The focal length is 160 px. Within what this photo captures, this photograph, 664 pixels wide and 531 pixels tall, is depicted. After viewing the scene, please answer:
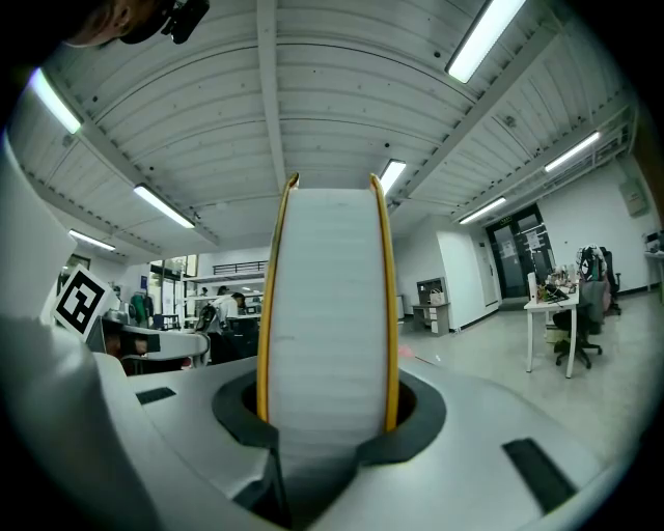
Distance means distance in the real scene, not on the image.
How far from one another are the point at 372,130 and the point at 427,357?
129.03 inches

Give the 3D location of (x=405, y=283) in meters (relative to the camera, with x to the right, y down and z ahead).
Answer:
(2.178, 0.383, 4.380)

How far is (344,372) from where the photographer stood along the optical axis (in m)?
0.063

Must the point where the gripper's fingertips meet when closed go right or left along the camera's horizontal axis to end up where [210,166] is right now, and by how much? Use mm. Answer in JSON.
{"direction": "left", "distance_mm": 1491}

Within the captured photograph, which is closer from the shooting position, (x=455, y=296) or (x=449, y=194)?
(x=449, y=194)

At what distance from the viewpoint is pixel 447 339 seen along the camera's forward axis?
2.607 metres

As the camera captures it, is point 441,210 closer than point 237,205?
No

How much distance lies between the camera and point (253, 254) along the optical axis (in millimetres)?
4369

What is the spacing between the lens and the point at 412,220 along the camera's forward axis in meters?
3.579

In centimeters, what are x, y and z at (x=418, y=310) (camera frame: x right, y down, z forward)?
(224.0, 102.8, 366.7)

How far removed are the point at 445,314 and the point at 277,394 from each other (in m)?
4.009

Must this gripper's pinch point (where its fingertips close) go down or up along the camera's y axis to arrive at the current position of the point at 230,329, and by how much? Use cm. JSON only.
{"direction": "down", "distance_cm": 53.1}

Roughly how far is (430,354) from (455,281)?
6.135ft

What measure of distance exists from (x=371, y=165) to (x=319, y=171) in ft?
2.425

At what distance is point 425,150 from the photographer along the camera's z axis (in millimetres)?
1593

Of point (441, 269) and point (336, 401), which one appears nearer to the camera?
point (336, 401)

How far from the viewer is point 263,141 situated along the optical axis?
1.326 m

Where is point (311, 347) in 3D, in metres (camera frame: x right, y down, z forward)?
(-0.009, 0.034, 0.065)

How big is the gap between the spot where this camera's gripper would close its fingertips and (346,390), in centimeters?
4.7

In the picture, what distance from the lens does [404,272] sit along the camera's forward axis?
14.458 ft

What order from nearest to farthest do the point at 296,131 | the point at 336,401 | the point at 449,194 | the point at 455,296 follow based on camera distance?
the point at 336,401 < the point at 296,131 < the point at 449,194 < the point at 455,296

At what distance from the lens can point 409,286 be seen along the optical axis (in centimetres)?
420.9

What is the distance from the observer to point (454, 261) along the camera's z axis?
10.367ft

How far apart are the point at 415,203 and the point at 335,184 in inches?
71.28

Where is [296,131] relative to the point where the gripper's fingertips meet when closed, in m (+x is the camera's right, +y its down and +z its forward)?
(-0.365, -1.520, 1.191)

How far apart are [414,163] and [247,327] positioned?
2.941 meters

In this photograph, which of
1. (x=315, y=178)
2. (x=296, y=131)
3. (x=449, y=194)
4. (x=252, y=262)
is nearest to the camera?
(x=296, y=131)
